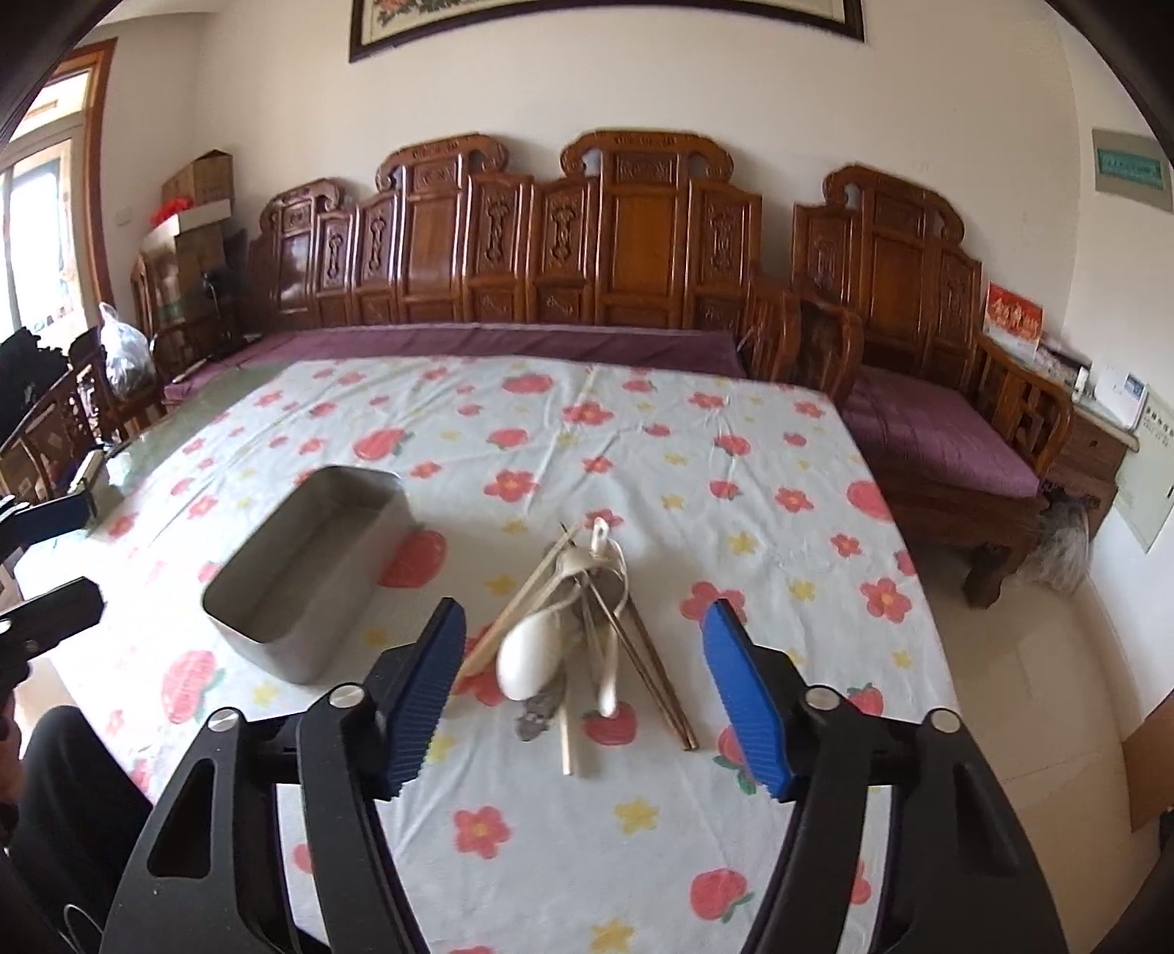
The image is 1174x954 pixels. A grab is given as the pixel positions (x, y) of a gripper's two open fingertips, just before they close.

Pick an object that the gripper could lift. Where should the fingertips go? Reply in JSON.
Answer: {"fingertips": [[507, 724], [564, 740]]}

